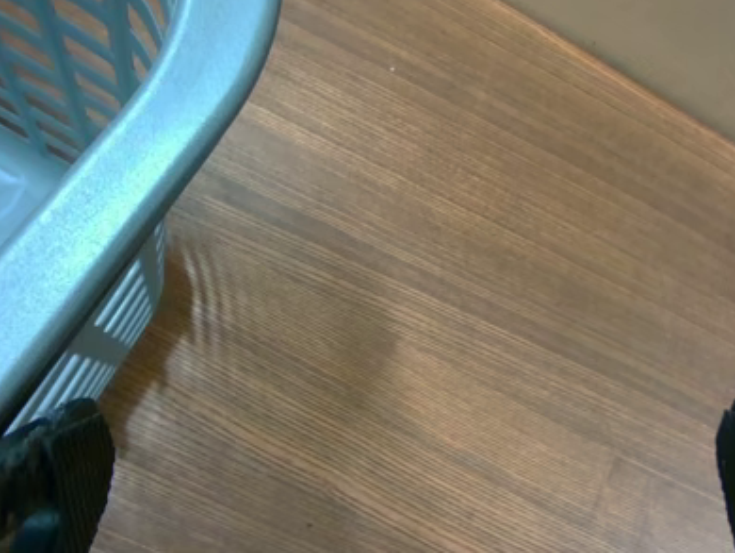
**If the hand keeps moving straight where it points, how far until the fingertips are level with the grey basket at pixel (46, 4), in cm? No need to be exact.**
15

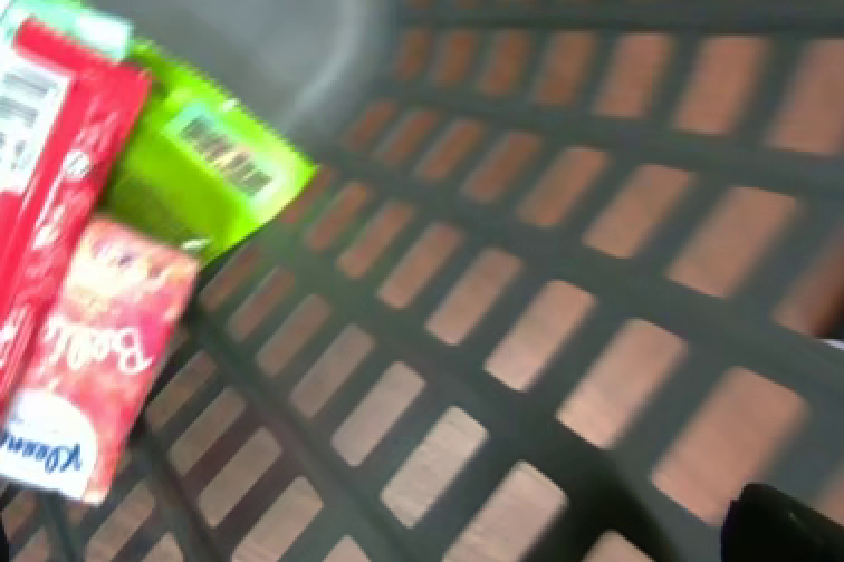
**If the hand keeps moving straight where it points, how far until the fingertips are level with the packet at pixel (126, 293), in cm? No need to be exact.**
10

